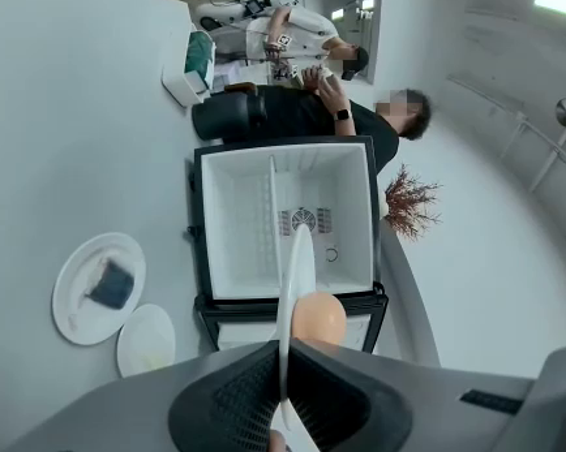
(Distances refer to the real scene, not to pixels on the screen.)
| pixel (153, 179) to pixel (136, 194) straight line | 3 inches |
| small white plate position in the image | (148, 339) |
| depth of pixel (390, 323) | 28 inches |
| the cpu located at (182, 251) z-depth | Not visible |
